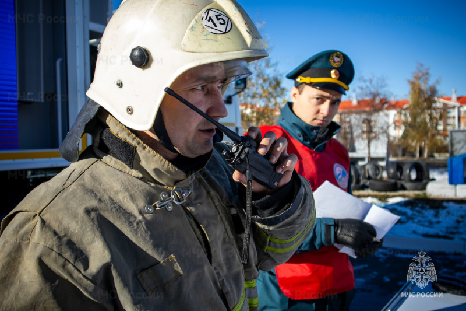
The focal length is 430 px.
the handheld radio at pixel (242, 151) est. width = 6.5 centimetres
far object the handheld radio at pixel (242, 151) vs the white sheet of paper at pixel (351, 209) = the white sheet of paper
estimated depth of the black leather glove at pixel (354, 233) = 113.6 centimetres
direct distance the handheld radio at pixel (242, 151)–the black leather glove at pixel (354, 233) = 50.3 centimetres
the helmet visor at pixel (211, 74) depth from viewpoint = 79.6 centimetres
